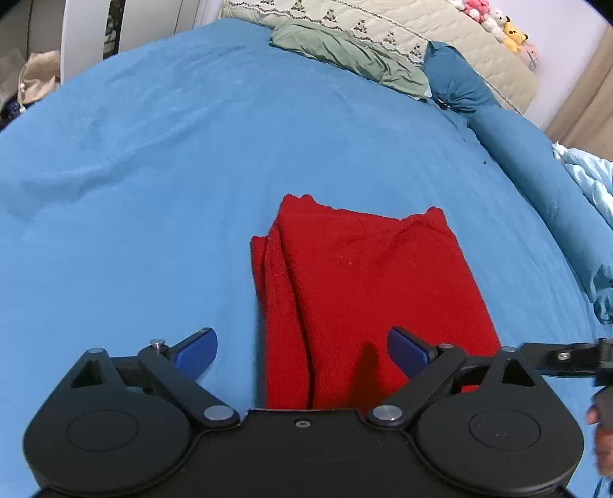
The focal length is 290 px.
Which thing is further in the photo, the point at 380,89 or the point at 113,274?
the point at 380,89

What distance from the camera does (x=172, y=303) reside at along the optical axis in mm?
167

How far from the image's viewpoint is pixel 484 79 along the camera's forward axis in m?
1.068

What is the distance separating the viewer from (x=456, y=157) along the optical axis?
0.587 metres

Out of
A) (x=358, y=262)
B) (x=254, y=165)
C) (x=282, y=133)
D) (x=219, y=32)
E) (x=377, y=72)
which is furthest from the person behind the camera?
(x=377, y=72)

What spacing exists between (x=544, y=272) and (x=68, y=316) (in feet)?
2.258

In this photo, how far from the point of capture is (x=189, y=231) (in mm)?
204

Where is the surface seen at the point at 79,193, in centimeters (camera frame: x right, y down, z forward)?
(-18.9, -6.2, 17.8)

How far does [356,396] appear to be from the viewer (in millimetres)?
141

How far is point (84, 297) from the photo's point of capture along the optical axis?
0.464 ft

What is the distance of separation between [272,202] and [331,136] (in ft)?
0.666

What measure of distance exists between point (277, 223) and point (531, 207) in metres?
0.816

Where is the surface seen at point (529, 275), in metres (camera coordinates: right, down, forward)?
(0.390, 0.015, 0.377)

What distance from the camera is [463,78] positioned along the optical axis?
96.8 cm

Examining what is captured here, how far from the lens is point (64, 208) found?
0.540ft

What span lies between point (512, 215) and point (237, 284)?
62.4cm

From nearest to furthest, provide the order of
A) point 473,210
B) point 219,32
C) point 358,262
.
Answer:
point 358,262, point 473,210, point 219,32

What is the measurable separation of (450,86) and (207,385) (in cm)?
144.8

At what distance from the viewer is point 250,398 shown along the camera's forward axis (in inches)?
5.91

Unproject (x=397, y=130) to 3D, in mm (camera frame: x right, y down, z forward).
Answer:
(202, -294, 538)

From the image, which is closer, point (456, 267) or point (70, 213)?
point (70, 213)

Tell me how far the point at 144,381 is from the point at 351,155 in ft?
1.221

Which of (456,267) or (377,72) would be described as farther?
(377,72)
